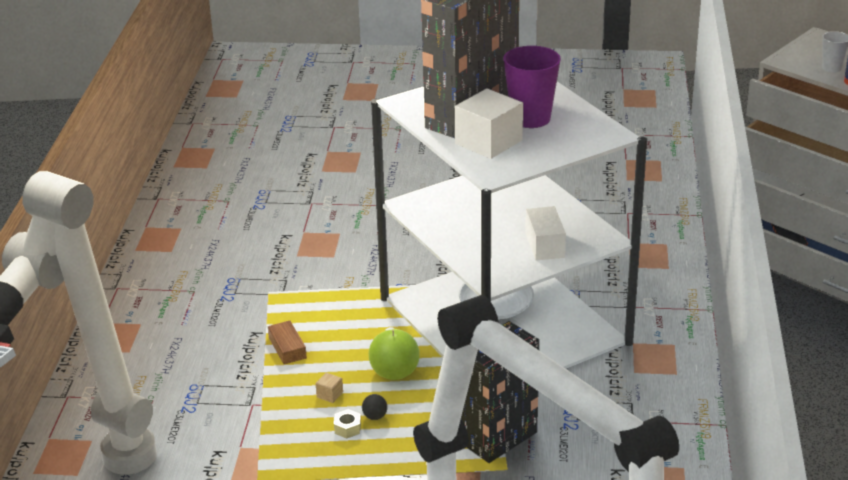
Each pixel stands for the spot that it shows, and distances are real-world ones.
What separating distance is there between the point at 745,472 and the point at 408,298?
63.9cm

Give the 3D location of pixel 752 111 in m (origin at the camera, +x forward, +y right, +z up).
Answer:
(3.925, 0.867, 0.339)

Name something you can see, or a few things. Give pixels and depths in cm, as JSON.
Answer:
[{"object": "block", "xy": [287, 342], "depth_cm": 240.9}, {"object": "ball", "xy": [374, 407], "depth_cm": 225.7}]

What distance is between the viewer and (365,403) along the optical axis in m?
2.264

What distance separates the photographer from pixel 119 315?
2526 mm

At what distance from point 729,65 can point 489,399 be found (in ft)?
3.160

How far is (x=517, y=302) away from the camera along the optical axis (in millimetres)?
2510

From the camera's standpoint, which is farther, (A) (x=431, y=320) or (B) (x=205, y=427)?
(A) (x=431, y=320)

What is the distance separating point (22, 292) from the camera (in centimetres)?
193.1

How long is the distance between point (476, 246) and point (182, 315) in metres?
0.543

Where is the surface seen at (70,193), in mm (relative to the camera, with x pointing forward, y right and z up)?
(1893, -450, 59)

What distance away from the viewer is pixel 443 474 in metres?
1.999

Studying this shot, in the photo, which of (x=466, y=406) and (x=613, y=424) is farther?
(x=466, y=406)

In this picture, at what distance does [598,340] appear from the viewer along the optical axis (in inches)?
95.49

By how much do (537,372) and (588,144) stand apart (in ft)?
1.815

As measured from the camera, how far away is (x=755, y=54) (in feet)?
17.197

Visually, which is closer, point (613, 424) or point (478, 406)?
point (613, 424)

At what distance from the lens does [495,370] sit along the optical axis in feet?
6.910
